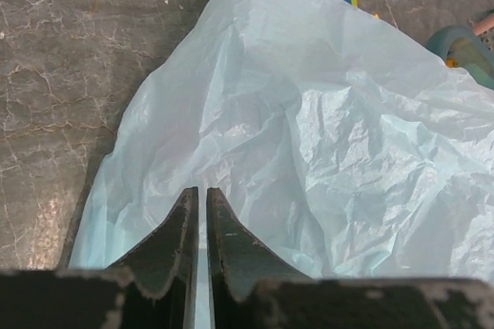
I'm aiming for the bag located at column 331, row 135: left or right from here?
right

Would the gripper still be short of the bag after advancing 4 centimetres in the direction it points? Yes or no?
yes

